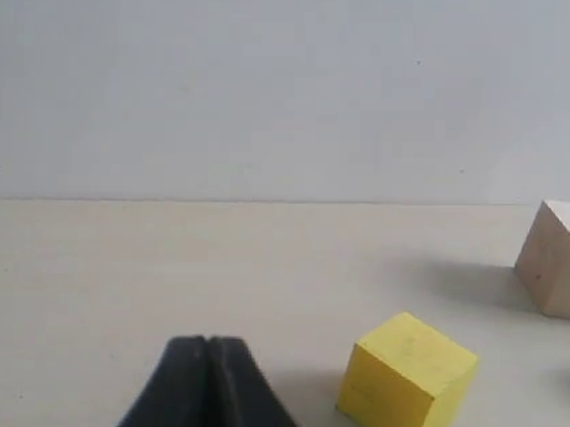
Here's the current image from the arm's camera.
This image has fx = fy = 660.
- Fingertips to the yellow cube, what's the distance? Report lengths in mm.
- 329 millimeters
